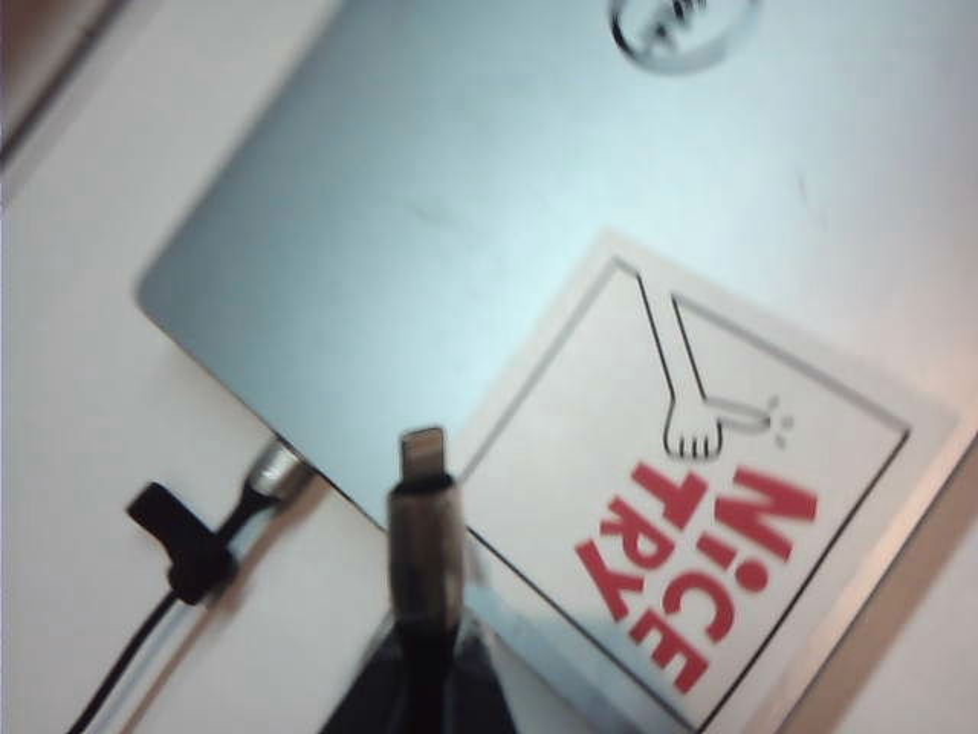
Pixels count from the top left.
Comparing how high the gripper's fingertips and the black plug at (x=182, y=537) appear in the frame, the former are lower.
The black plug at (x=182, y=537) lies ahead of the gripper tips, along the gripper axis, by 10cm.
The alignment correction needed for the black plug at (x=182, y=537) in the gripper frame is 9cm to the left and 7cm down.
